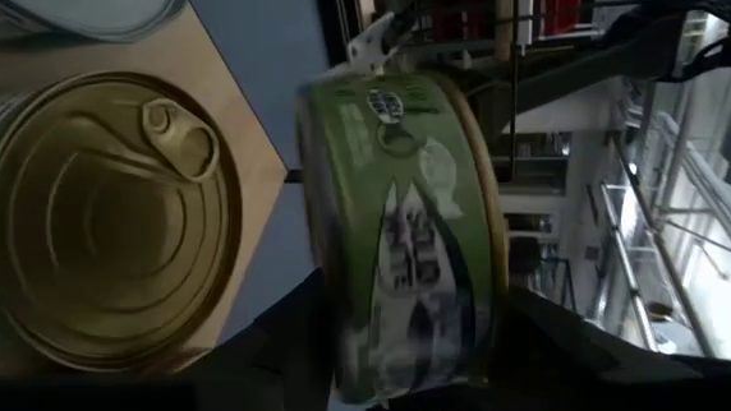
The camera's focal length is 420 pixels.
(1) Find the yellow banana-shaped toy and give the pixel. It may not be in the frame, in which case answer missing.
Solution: missing
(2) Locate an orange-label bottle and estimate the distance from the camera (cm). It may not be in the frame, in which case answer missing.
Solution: missing
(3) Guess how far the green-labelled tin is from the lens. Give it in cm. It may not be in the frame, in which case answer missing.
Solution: 7.9
